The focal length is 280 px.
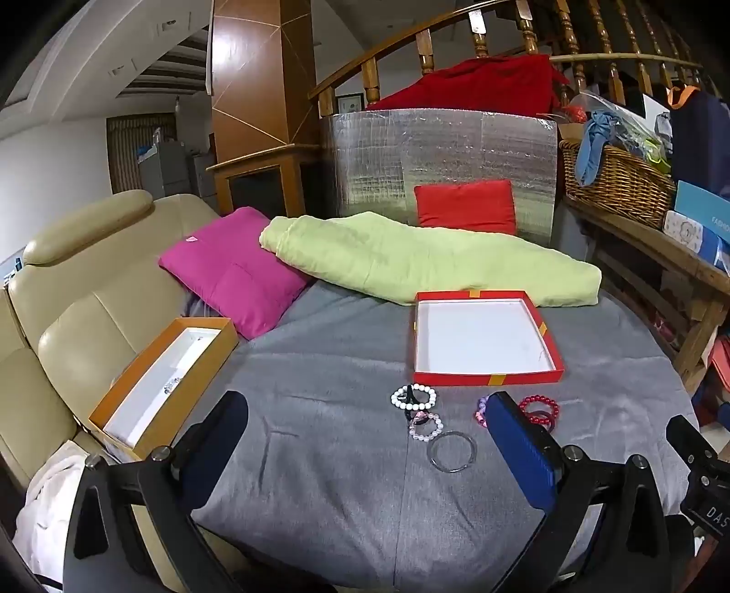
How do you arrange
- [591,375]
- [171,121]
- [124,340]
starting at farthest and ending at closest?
[171,121]
[124,340]
[591,375]

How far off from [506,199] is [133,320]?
4.335 feet

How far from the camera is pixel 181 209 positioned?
0.874 metres

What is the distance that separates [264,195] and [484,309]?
0.965 metres

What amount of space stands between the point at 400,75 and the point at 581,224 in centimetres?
381.7

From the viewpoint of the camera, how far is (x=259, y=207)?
1.079 meters

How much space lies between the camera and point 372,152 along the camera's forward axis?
1.044m

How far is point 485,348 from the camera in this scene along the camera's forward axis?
19.07 inches

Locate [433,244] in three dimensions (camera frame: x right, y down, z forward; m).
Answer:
(0.199, -0.198, 0.777)

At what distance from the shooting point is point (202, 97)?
3.246 m

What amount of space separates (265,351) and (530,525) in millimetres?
550

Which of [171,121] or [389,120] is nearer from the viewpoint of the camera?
[389,120]

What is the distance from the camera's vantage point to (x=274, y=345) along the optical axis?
0.562 metres

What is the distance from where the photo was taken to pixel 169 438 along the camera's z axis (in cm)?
35.4

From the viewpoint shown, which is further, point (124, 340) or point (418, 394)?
point (124, 340)

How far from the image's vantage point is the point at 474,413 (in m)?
0.371

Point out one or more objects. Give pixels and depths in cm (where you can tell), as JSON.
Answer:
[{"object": "green blanket", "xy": [424, 260], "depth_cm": 67.4}, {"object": "pale pink bead bracelet", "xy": [425, 427]}, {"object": "magenta pillow", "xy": [233, 269], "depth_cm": 62.9}, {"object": "orange box", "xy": [201, 365], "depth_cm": 46.3}, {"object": "red pillow", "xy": [466, 205], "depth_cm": 100.4}, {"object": "white bead bracelet", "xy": [414, 396]}]

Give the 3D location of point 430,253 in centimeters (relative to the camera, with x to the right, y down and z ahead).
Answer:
(17.2, -15.4, 70.1)
